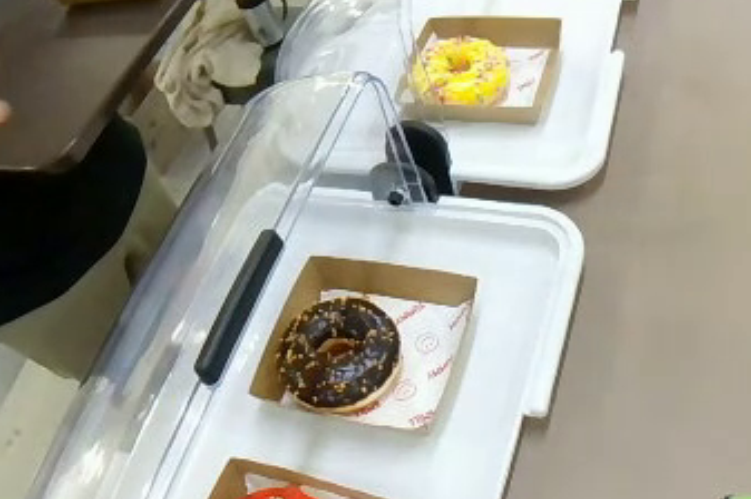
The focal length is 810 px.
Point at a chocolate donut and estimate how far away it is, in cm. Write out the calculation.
Pixel: (339, 353)
Edges: (296, 399), (383, 312)
Apparent size = sqrt((383 - 296)^2 + (399 - 312)^2) = 123 px
Real size: about 9.1 cm
Depth = focal length * real size / apparent size = 810 * 9.1 / 123 = 59.9 cm
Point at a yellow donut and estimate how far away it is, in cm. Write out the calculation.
Pixel: (462, 70)
Edges: (413, 72), (506, 72)
Apparent size = 506 - 413 = 93 px
Real size: about 8.8 cm
Depth = focal length * real size / apparent size = 810 * 8.8 / 93 = 76.6 cm
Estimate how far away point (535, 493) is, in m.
0.526
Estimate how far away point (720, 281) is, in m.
0.594
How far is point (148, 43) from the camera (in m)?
0.616
